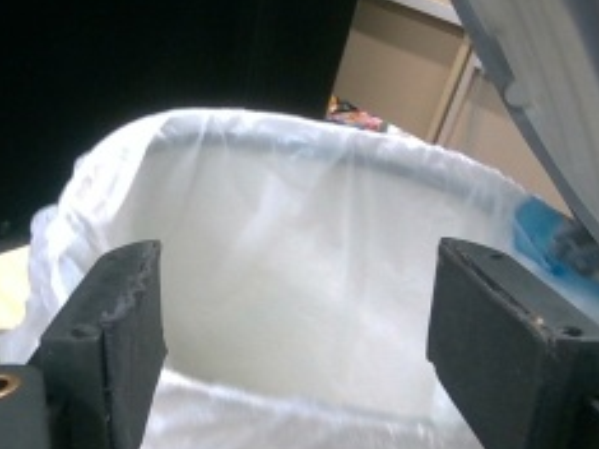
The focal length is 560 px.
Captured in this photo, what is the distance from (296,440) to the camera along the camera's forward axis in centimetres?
13.8

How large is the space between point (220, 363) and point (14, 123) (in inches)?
41.31

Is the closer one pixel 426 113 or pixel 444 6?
pixel 444 6

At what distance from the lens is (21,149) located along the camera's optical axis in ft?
4.02

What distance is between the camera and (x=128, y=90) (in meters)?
1.34

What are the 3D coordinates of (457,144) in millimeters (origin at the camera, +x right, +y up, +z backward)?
(462, 237, -1699)

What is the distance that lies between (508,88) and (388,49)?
1.63 meters

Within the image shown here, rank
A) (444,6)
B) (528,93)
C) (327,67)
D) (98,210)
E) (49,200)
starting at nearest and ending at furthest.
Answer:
(98,210) < (528,93) < (49,200) < (444,6) < (327,67)

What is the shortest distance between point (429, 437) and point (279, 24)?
1465mm

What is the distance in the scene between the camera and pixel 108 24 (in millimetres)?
1199

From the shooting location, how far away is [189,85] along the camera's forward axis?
1.46 metres

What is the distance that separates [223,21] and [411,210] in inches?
49.15

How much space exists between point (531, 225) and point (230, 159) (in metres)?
0.15

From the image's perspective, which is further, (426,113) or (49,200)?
(426,113)

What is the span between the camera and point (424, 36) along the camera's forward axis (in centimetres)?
170.0

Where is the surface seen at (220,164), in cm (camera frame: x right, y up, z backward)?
(-4.2, 3.2, -29.3)

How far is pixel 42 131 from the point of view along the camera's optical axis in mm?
1236

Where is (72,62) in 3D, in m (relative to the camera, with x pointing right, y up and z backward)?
(-0.503, 0.359, -1.193)

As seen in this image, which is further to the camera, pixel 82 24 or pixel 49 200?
pixel 49 200

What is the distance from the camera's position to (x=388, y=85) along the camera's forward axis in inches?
72.59

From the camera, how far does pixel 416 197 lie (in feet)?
0.99

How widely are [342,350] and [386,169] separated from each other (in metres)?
0.12

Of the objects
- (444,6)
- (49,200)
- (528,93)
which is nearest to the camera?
(528,93)
